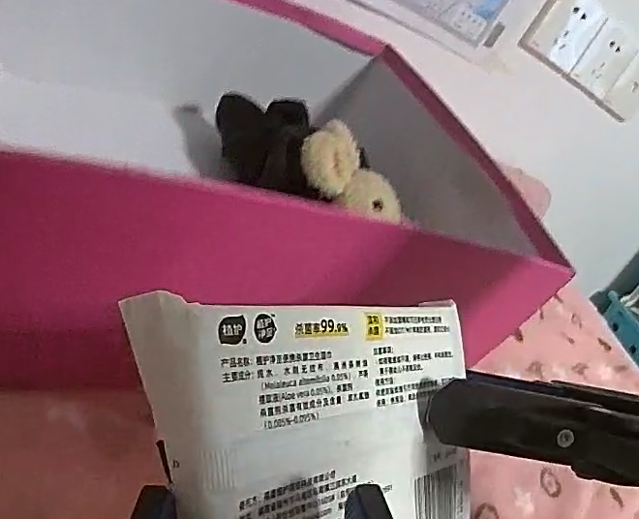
(1) When you look at this photo, can you tell me which of the two, the surface at [436, 276] or the surface at [90, 198], is positioned farther away from the camera that took it?
Solution: the surface at [436, 276]
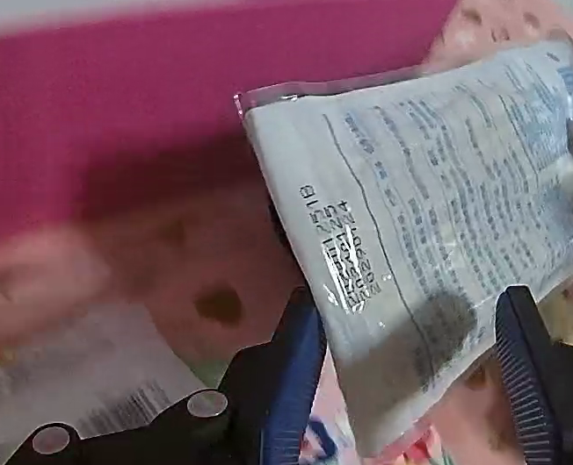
(2) When you look at this photo, can you tell me which of the two, the surface at [422, 391] or the surface at [81, 158], is positioned farther away from the camera that took it?
Solution: the surface at [81, 158]
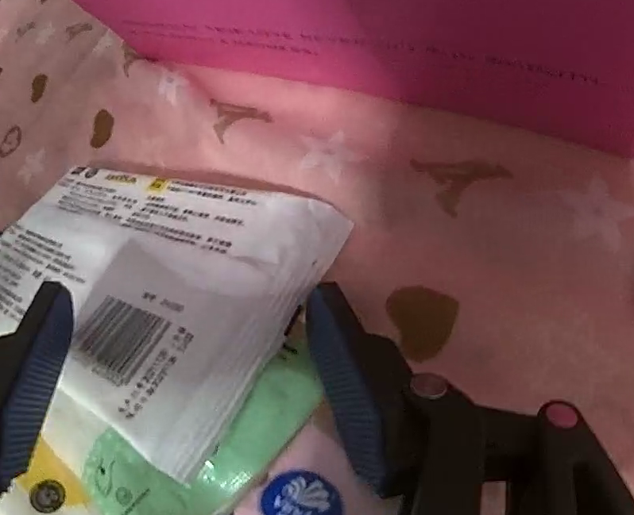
(3) When you look at this photo, can you tell me which of the two, the surface at [342, 6] or the surface at [323, 136], is positioned farther away from the camera that took it?
Solution: the surface at [323, 136]
